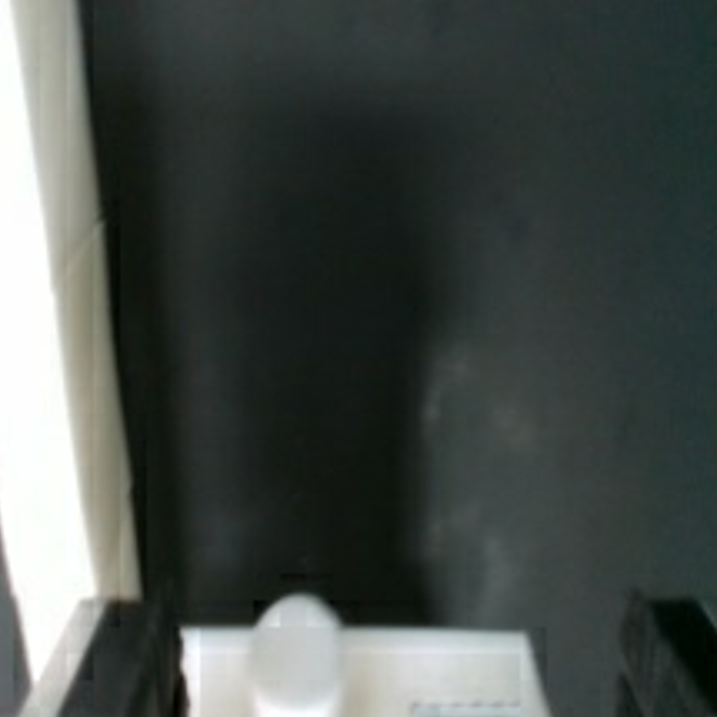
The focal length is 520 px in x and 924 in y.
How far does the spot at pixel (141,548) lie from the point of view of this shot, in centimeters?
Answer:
Approximately 17.7cm.
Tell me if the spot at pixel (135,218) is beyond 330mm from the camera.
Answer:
No
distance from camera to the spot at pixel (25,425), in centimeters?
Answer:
Estimated at 12.8cm.
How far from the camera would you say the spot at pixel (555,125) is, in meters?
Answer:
Roughly 0.147m from the viewpoint.
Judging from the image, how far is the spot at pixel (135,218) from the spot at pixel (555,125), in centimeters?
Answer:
They're about 11.8cm apart.
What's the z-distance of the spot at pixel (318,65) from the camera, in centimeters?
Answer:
Roughly 13.9cm from the viewpoint.
